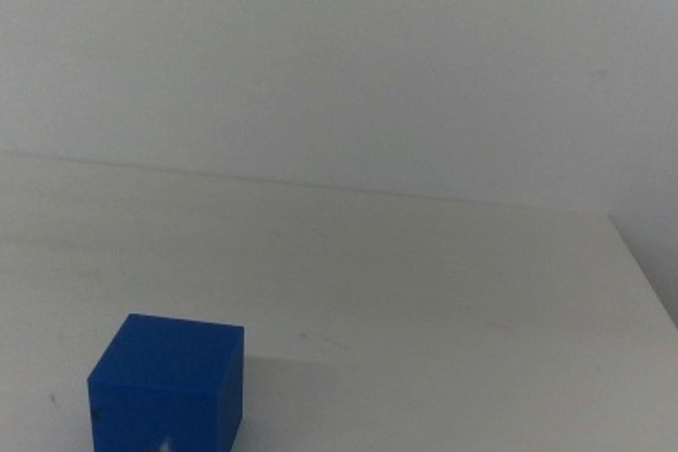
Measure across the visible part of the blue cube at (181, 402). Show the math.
Physical size: about 6.6 cm
Edges: (89, 392), (241, 409)
Apparent size = sqrt((241 - 89)^2 + (409 - 392)^2) = 153 px
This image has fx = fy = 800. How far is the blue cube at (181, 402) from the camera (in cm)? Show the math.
Depth = focal length * physical size / apparent size = 800 * 6.6 / 153 = 34.5 cm
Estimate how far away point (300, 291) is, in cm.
50.1
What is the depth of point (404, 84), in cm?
61.9
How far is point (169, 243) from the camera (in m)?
0.535
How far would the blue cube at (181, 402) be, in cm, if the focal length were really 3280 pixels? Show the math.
Depth = focal length * physical size / apparent size = 3280 * 6.6 / 153 = 141.5 cm
